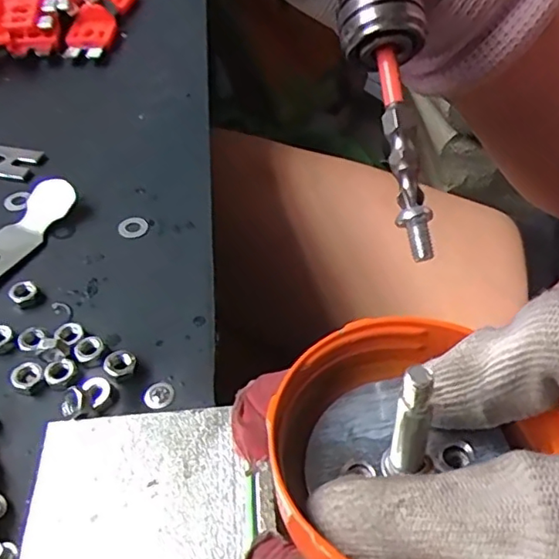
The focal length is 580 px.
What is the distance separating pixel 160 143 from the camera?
28.3 centimetres

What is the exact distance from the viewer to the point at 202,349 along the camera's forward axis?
0.20m

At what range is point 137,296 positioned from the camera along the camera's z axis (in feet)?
0.71

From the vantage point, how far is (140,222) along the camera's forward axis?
243 millimetres

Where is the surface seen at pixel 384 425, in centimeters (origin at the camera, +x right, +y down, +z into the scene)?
(2.5, 3.5, 13.9)

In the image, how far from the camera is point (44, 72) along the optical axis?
335 mm

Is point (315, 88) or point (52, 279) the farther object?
point (315, 88)

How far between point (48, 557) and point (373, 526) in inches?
3.73

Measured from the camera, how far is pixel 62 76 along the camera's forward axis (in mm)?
332

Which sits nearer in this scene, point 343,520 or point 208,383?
point 343,520

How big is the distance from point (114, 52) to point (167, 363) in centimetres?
22.6

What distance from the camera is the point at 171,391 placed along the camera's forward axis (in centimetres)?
19.0

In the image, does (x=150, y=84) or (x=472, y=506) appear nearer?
(x=472, y=506)

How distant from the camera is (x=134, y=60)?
338mm

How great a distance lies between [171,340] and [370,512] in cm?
11.3

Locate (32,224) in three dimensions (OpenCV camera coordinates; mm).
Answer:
(-100, -22, 238)

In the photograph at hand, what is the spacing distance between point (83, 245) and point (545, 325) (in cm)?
18.1

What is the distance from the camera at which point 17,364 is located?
7.62 inches

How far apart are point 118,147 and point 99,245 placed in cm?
6.7

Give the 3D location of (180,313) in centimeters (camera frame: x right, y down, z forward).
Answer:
(-3.6, 1.3, 21.1)

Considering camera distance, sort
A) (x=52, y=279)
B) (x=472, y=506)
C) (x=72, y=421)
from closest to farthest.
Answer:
1. (x=472, y=506)
2. (x=72, y=421)
3. (x=52, y=279)

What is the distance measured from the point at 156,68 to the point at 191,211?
0.417ft

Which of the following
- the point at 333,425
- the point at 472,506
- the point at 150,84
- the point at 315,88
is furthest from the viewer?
the point at 315,88
